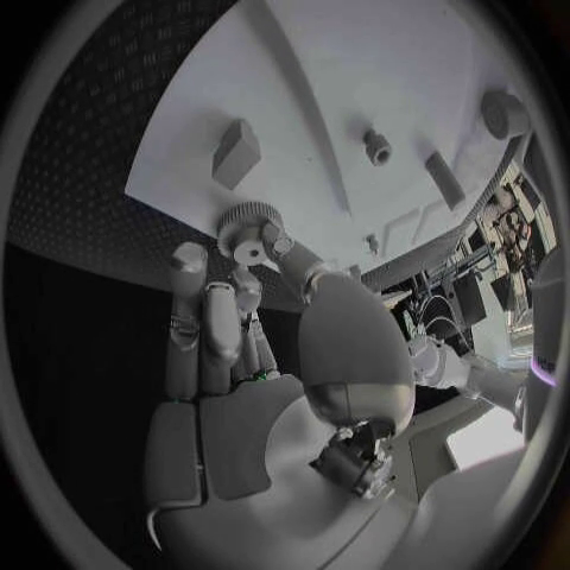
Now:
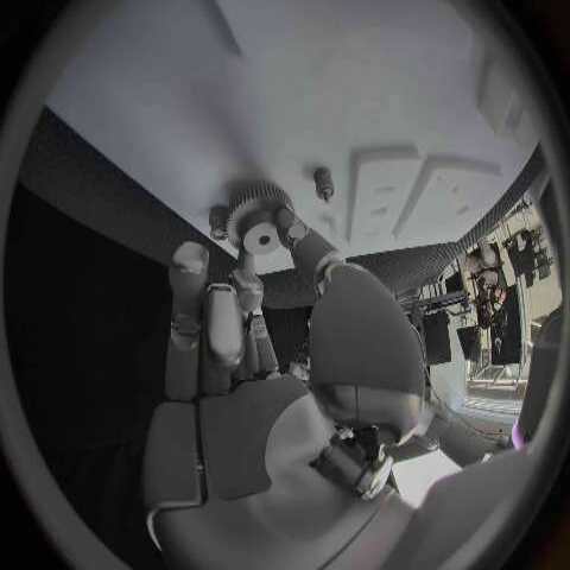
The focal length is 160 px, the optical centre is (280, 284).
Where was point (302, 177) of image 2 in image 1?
[360, 241]
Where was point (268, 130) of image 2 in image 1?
[349, 230]
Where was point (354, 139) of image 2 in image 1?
[387, 220]
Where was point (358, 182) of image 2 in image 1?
[389, 236]
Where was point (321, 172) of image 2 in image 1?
[371, 238]
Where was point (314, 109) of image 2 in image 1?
[370, 218]
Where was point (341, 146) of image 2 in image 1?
[380, 224]
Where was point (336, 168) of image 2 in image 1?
[377, 232]
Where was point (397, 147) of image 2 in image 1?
[408, 213]
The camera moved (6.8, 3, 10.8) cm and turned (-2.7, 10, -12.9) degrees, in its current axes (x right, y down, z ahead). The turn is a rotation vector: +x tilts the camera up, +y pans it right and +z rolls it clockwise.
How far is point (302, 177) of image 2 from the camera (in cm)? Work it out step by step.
In image 1: (360, 241)
Lens distortion: too large to triangulate
Estimated depth ≈ 11.2 cm
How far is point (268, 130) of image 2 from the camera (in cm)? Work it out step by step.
In image 1: (349, 230)
Lens distortion: too large to triangulate
Estimated depth ≈ 7.9 cm
